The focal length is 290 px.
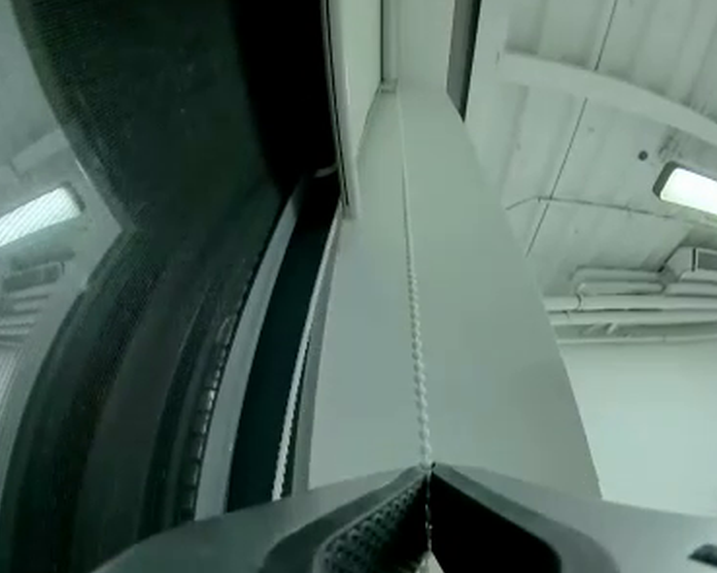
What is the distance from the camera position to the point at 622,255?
1.59 meters

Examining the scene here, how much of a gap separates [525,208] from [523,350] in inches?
63.03

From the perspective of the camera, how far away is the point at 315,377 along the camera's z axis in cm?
26.0

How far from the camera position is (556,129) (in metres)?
1.16

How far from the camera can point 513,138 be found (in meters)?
1.25

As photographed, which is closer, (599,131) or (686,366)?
(599,131)

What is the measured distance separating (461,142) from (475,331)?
46.7cm

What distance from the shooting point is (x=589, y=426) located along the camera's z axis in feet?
4.66

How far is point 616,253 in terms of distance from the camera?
62.82 inches

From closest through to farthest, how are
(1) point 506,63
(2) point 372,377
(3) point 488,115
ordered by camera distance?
1. (2) point 372,377
2. (1) point 506,63
3. (3) point 488,115

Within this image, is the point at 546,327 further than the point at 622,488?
No

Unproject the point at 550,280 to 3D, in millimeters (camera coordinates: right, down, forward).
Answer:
(1413, -75, 1881)

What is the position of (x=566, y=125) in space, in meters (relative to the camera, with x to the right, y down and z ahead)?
(0.962, -0.838, 1.134)

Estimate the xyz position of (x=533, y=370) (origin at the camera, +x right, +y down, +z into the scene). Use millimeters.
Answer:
(157, 75, 227)

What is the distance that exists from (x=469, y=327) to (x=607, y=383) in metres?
2.23

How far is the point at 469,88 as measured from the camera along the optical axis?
1.06 meters

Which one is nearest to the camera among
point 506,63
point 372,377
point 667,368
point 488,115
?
point 372,377

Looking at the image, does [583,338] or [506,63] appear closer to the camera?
[506,63]

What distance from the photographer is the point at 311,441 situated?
222 mm

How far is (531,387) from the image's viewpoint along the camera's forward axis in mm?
217

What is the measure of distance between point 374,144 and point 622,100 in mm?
1242

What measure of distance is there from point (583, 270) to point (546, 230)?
1.548 ft

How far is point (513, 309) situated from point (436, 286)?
0.09 meters
